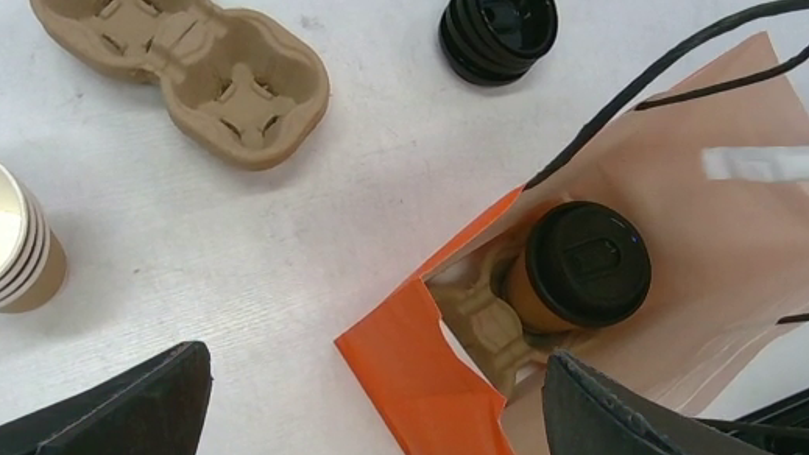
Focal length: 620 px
How far does the brown holder located at (468, 321) lie from the point of view of this shot? Use a full sentence.

The brown holder located at (468, 321) appears at a camera distance of 46.3 centimetres.

side-to-side offset of the brown holder located at (468, 321) from fingertips
Use a full sentence.

To be in line with the brown holder located at (468, 321), the fingertips should slide 5.8 centimetres to the right.

Do I correct left or right to get aligned with the spare tray located at (181, 58)? Use a full sentence.

The side of the gripper that the spare tray located at (181, 58) is on is the left.

How far is the takeout coffee located at (580, 268) from the end of the gripper fingers? Use a full sentence.

The distance separating the takeout coffee located at (580, 268) from the fingertips is 27.8 centimetres.

